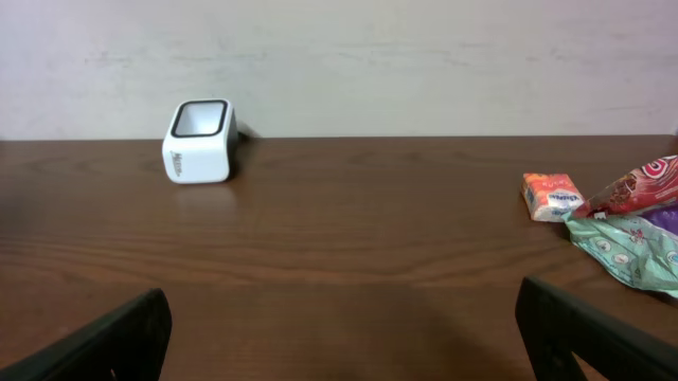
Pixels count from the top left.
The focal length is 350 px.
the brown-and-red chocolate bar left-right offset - 29 centimeters right.
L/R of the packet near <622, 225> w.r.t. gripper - Right.
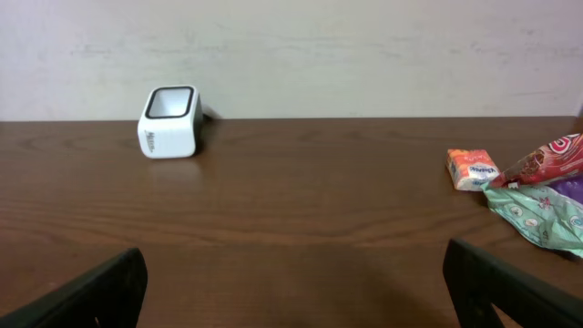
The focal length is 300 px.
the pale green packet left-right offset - 27 centimeters right.
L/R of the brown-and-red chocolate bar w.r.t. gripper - Right.
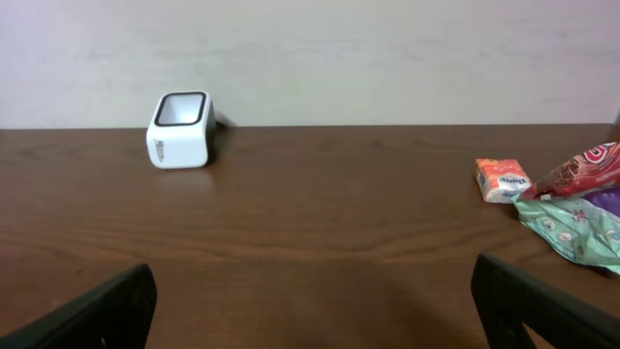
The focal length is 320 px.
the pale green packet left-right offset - 27 centimeters right.
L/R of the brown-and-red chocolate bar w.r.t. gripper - Right.
